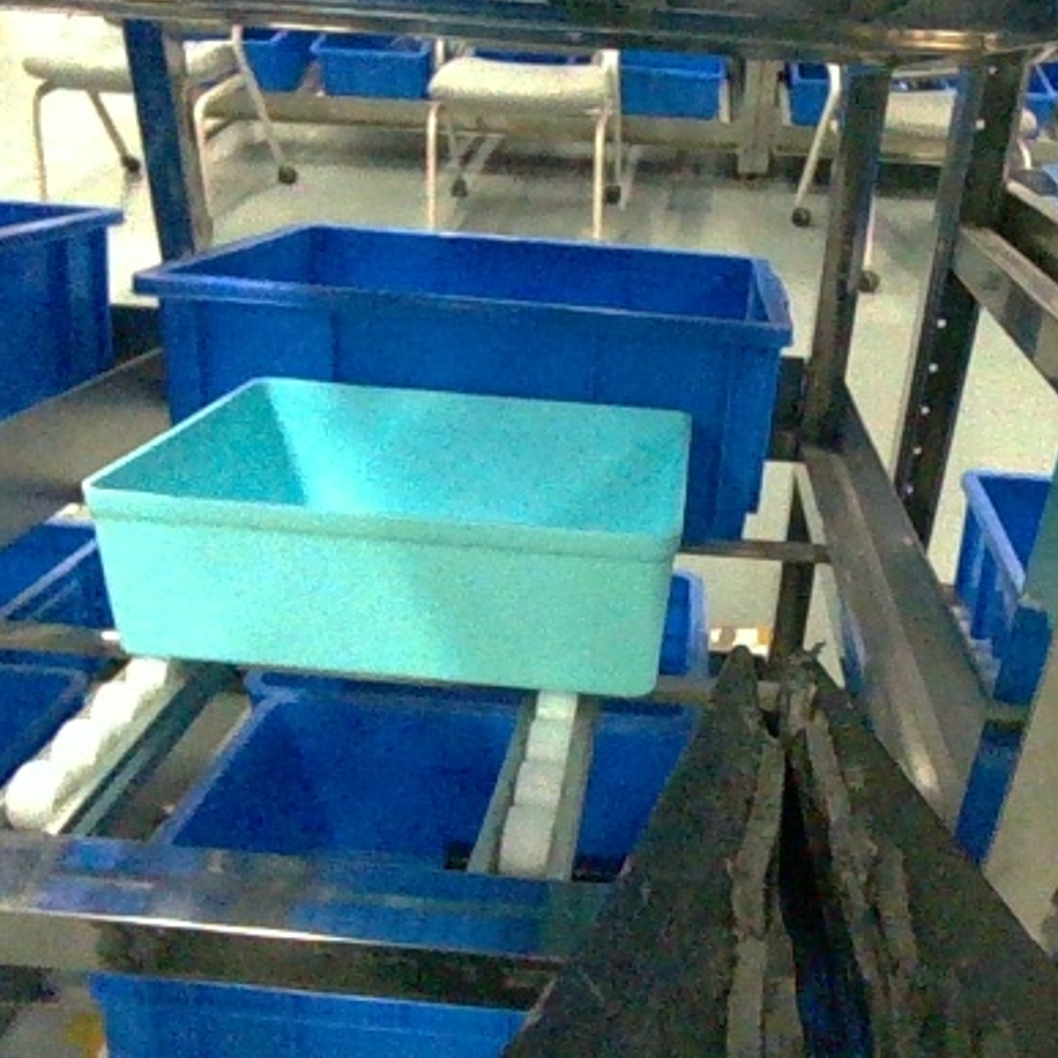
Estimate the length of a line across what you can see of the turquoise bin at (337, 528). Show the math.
True size: about 31.7 cm
Edges: (92, 508), (672, 556)
Apparent size = sqrt((672 - 92)^2 + (556 - 508)^2) = 582 px
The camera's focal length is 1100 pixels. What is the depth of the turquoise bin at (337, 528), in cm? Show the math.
Depth = focal length * true size / apparent size = 1100 * 31.7 / 582 = 59.9 cm
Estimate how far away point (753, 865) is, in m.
0.071
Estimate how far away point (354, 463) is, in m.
0.830
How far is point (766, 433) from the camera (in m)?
0.852
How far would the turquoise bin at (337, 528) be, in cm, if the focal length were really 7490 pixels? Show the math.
Depth = focal length * true size / apparent size = 7490 * 31.7 / 582 = 408.0 cm
